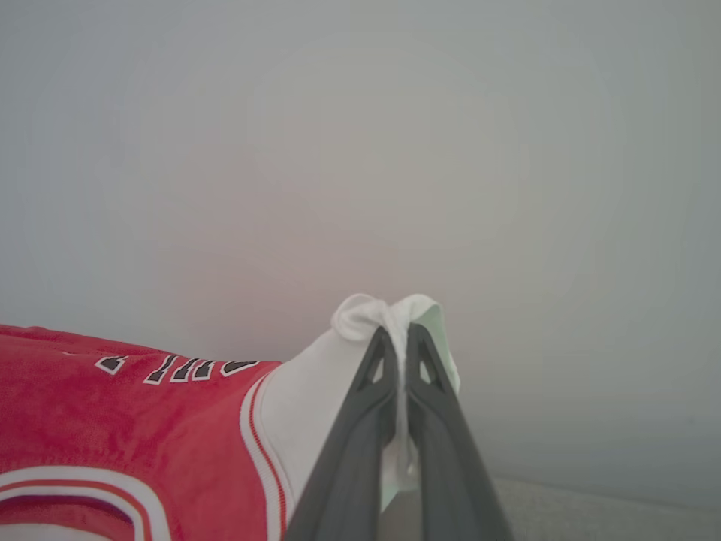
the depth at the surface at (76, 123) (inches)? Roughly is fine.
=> Around 12 inches.
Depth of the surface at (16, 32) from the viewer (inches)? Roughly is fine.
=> That's 11 inches.
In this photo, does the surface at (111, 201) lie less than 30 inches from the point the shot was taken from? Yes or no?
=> Yes
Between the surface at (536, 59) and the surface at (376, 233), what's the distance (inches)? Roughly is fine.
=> Roughly 6 inches in a straight line.
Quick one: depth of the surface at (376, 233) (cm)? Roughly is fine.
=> 30 centimetres, roughly.
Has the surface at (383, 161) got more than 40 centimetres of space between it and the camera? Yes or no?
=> No
